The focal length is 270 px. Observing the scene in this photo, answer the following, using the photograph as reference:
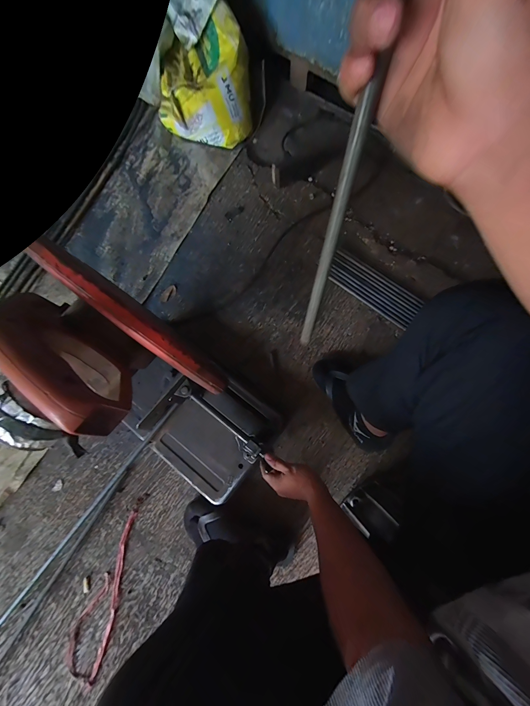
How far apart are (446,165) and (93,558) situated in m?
0.934

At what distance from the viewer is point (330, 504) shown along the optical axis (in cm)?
41.3

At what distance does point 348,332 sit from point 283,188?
20.99 inches

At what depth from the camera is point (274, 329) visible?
2.552ft

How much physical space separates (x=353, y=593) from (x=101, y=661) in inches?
28.00

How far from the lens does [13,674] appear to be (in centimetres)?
56.8

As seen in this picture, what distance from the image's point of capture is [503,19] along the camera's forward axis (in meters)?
0.113

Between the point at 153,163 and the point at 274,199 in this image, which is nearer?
the point at 274,199

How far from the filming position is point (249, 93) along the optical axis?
0.998 metres

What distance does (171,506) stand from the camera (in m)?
0.658

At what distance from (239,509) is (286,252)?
0.730 m

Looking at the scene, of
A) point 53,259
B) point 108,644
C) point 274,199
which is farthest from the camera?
point 274,199

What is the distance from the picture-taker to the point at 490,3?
0.113m

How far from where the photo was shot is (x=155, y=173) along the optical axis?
994 millimetres

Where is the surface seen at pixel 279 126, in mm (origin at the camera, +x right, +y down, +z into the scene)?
(59, -807, 1061)

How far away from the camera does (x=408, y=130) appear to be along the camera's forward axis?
0.168 meters

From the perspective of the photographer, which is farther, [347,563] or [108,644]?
[108,644]

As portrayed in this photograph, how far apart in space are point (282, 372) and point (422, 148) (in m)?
0.601

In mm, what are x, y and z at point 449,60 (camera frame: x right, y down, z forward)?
(83, -129, 131)

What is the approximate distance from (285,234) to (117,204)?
57.4 centimetres

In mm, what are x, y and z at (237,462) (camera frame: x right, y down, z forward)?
(-61, 264, 619)

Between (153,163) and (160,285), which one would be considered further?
(153,163)

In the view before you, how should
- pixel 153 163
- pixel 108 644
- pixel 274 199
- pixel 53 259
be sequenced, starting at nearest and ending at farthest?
1. pixel 53 259
2. pixel 108 644
3. pixel 274 199
4. pixel 153 163
